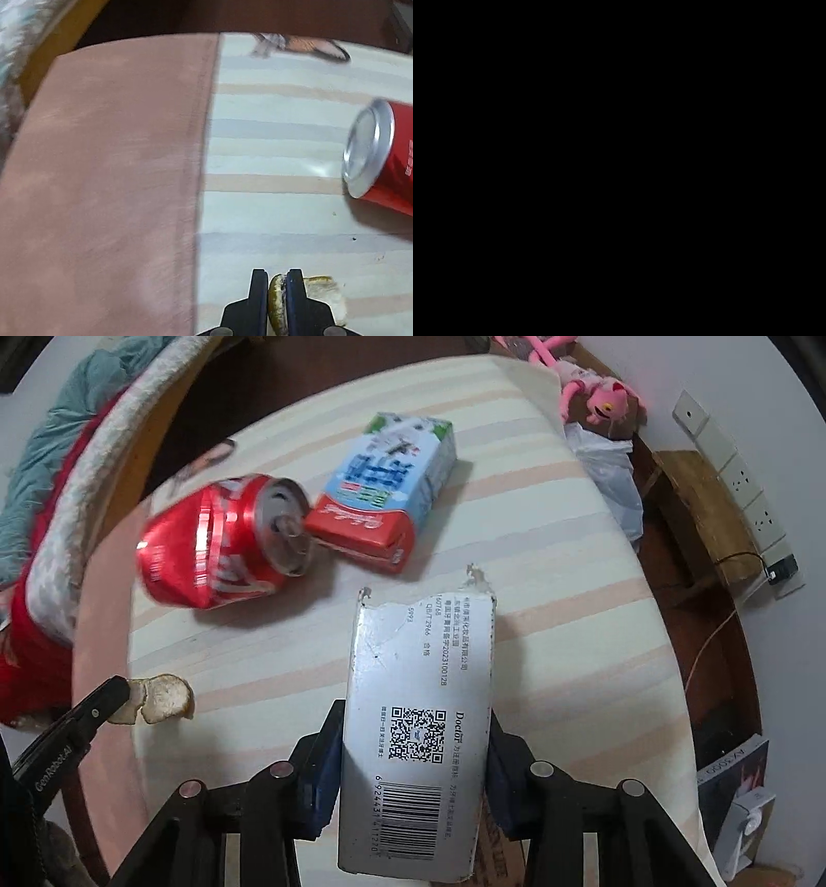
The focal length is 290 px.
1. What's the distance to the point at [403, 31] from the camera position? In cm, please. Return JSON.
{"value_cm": 90.5}
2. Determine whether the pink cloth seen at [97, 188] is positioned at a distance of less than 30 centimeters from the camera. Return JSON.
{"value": true}
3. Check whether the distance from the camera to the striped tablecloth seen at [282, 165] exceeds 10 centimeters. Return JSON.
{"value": true}
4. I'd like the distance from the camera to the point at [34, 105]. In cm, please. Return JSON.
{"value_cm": 25.9}
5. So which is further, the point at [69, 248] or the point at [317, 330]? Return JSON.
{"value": "point at [69, 248]"}
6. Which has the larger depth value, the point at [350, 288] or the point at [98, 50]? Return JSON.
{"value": "point at [98, 50]"}
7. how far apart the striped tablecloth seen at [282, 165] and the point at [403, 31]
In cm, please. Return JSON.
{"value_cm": 117.5}
